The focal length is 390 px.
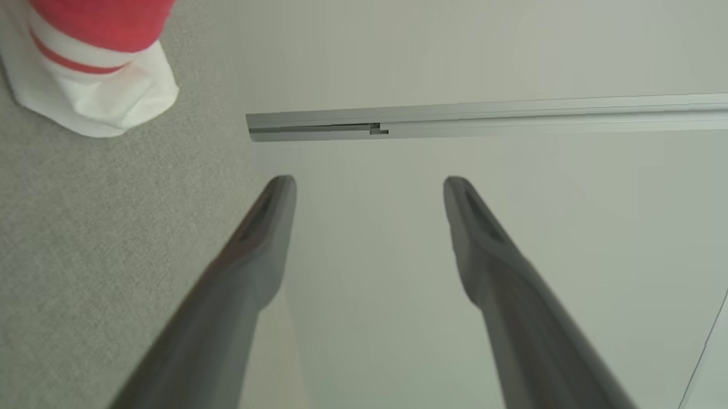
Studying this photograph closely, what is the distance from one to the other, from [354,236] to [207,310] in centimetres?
80.0

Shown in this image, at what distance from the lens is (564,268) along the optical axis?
87.4cm

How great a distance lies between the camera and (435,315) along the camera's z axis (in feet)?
3.222

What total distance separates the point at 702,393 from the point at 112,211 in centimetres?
145.9

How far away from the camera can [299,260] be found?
92.0cm

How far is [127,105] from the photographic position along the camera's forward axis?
0.172m

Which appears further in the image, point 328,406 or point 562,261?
point 328,406

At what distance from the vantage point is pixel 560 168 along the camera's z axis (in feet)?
2.439

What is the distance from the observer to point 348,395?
117.3cm

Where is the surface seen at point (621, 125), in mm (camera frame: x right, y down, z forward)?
(472, -143, 685)

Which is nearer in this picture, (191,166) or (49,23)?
(49,23)

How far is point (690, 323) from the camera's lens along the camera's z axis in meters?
0.935

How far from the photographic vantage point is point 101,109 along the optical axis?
0.166m

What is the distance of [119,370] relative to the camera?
21.9 cm

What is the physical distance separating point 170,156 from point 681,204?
926 mm

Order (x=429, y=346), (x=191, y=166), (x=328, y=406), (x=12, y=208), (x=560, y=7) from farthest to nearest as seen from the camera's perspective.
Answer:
(x=328, y=406), (x=429, y=346), (x=560, y=7), (x=191, y=166), (x=12, y=208)

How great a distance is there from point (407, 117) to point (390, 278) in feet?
1.302

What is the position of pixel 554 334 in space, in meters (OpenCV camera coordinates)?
(0.031, 0.021, 0.064)

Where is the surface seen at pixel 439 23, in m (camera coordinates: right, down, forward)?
(0.123, -0.294, 0.608)

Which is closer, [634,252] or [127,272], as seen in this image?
[127,272]

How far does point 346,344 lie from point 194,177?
86.0 cm

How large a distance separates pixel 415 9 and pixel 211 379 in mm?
643

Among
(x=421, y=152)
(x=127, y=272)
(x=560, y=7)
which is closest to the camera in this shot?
(x=127, y=272)
